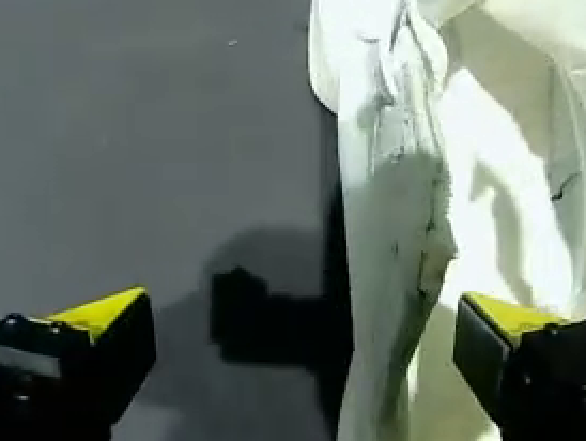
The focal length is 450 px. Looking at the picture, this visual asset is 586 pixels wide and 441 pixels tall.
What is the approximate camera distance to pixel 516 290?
0.154 m

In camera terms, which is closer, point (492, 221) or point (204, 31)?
point (492, 221)

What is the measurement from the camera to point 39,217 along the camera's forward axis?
201 mm

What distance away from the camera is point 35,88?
208 mm

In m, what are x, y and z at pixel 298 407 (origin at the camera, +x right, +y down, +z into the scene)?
(0.001, 0.079, 0.178)

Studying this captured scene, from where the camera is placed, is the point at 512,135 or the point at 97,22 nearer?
the point at 512,135

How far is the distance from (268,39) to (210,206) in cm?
7.8

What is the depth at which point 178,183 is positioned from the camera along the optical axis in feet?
0.628

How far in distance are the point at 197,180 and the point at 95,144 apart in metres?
0.057

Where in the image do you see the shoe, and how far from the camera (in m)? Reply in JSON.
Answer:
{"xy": [510, 140], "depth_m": 0.158}

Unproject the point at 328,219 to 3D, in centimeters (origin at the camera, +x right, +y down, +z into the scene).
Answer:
(1.4, 0.0, 18.1)

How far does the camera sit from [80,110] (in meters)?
0.202

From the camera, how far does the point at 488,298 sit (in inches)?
4.04

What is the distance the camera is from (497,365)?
0.085 meters

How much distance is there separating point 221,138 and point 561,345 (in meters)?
0.155

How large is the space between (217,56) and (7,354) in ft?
0.523

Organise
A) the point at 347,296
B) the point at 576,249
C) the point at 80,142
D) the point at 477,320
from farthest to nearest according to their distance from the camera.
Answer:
1. the point at 80,142
2. the point at 347,296
3. the point at 576,249
4. the point at 477,320

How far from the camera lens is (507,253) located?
0.154m
